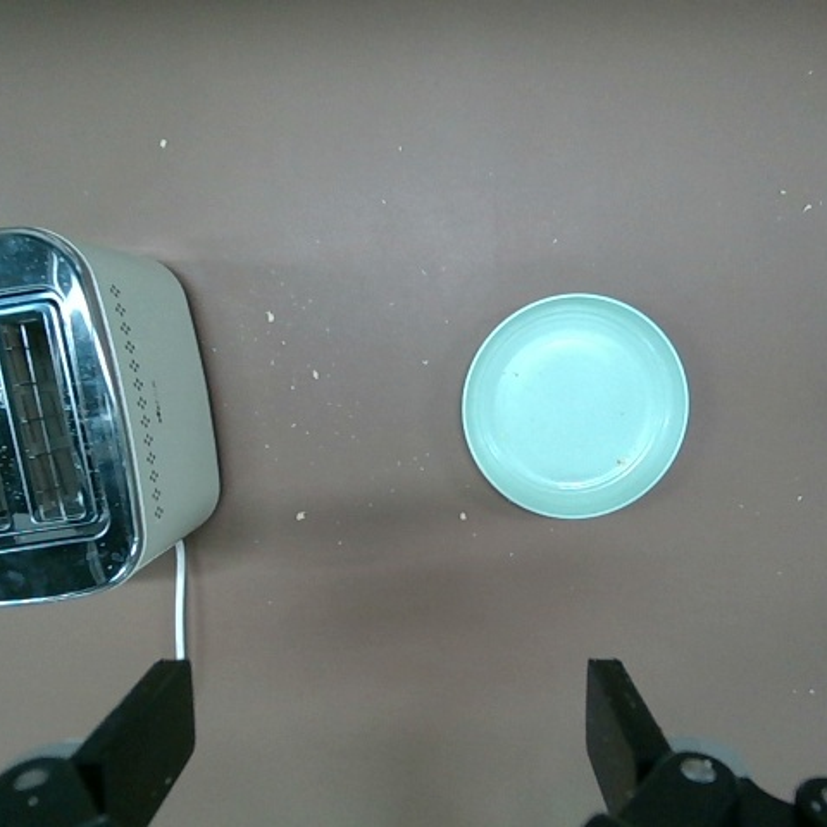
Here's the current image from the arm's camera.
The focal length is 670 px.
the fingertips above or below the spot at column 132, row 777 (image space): above
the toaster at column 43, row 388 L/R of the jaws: left
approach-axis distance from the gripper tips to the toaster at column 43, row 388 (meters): 0.299
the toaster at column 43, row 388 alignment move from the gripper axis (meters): left 0.260, up 0.059
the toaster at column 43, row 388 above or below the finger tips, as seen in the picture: above
